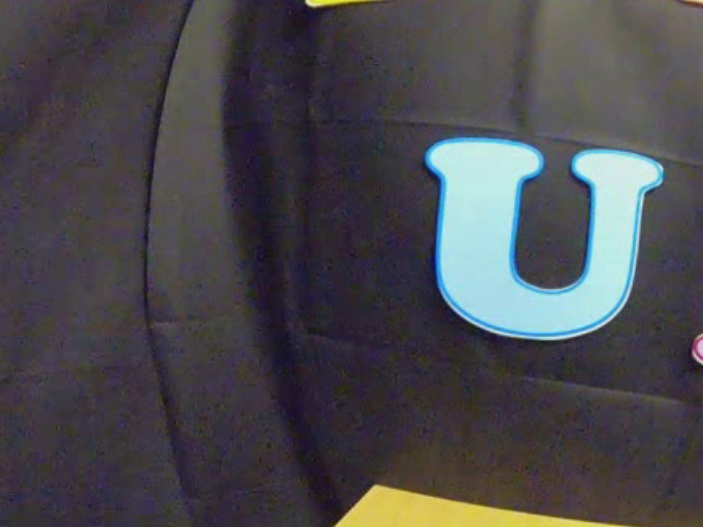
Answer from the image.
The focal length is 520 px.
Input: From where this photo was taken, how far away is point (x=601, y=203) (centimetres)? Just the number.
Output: 64.1
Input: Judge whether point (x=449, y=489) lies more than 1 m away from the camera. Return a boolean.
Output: False
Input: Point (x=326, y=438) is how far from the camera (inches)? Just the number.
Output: 34.3
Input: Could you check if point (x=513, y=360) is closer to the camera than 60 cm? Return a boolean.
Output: False
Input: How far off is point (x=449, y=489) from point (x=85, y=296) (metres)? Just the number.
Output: 0.710
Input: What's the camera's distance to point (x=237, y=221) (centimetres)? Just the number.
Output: 87.1
